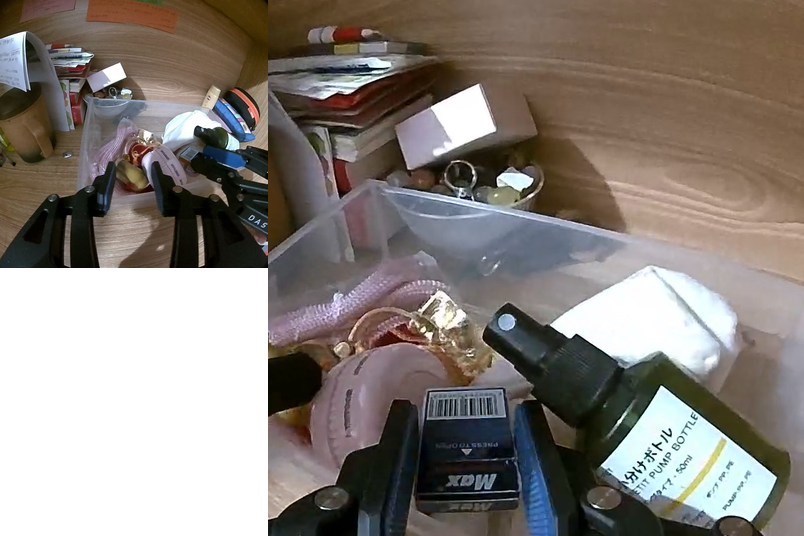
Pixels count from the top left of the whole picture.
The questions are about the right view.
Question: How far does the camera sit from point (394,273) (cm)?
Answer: 20.9 cm or so.

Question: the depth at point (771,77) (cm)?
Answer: That's 24.3 cm.

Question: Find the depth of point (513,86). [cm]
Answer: Looks like 31.3 cm.

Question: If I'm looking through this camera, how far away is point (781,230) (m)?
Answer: That's 0.297 m.

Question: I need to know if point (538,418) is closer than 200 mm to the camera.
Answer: yes

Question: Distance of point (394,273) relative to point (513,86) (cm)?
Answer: Close to 18.2 cm.

